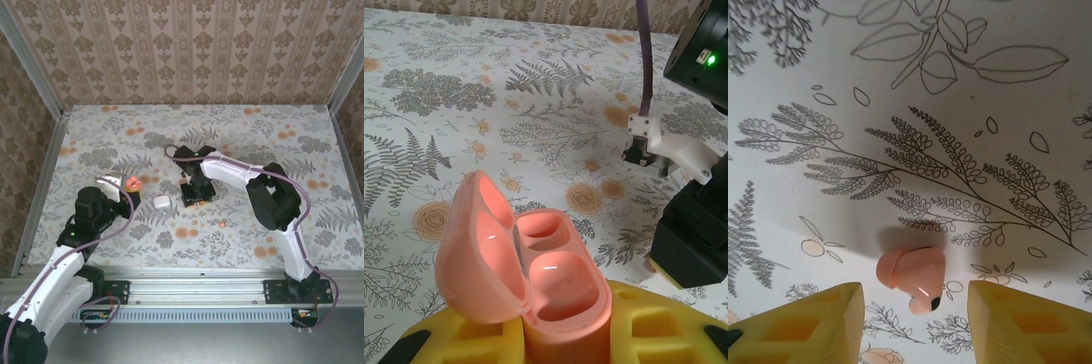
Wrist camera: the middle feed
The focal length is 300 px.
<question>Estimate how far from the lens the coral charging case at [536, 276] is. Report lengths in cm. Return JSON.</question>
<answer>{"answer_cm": 7.7}</answer>
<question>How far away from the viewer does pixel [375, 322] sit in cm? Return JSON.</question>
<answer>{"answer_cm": 21.2}</answer>
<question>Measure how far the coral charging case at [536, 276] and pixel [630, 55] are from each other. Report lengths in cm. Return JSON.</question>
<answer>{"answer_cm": 60.2}</answer>
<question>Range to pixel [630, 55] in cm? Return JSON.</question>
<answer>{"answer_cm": 58.6}</answer>
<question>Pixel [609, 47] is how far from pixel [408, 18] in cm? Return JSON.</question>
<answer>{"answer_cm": 35.3}</answer>
